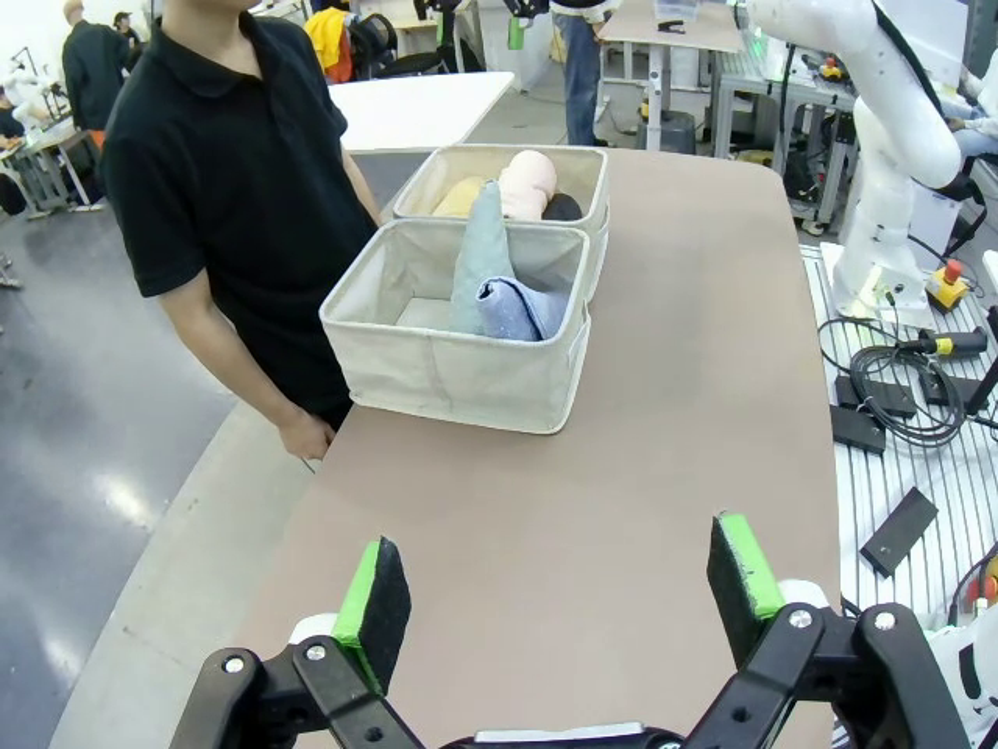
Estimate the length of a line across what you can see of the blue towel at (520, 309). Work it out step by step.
Actual size ≈ 5.6 cm
Endpoints: (518, 338), (523, 284)
Size in pixels = √((523 - 518)² + (338 - 284)²) = 54 px
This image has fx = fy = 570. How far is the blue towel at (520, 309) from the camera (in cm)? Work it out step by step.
Distance from the camera = focal length · actual size / size in pixels = 570 · 5.6 / 54 = 59.1 cm
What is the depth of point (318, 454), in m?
0.908
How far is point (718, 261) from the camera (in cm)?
83.3
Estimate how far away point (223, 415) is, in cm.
193.9
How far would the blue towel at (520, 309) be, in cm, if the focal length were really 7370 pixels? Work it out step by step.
Distance from the camera = focal length · actual size / size in pixels = 7370 · 5.6 / 54 = 764.3 cm
